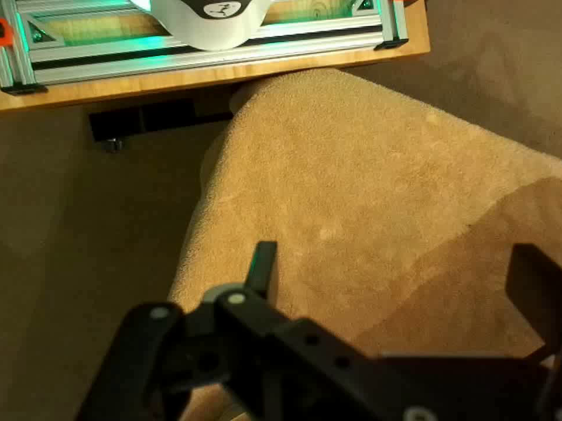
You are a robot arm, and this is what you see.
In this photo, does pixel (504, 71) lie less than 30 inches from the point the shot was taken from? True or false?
False.

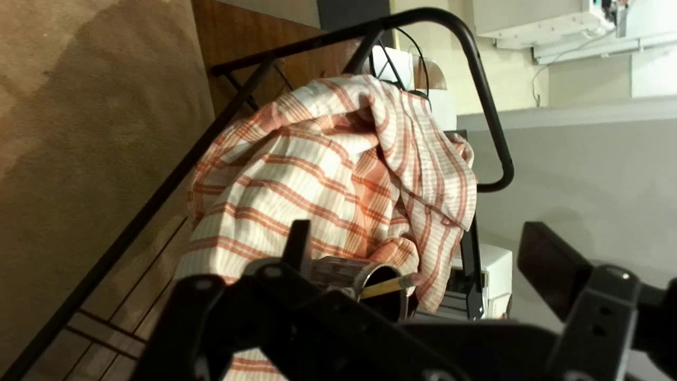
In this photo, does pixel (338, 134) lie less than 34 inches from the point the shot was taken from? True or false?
True.

